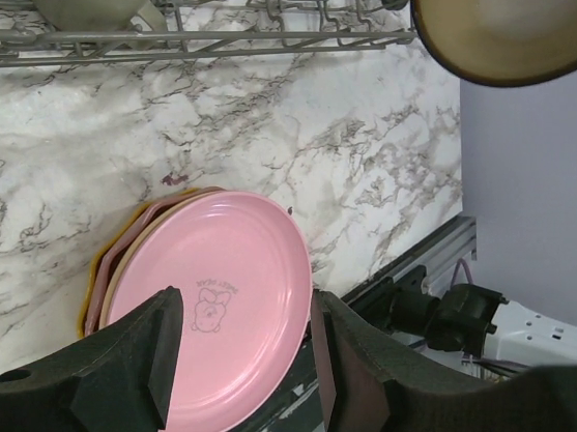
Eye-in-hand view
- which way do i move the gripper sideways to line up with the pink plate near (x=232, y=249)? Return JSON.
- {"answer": "left"}
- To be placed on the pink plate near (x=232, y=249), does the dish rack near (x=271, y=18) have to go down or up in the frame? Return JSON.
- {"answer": "down"}
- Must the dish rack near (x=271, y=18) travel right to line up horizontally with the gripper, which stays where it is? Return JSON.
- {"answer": false}
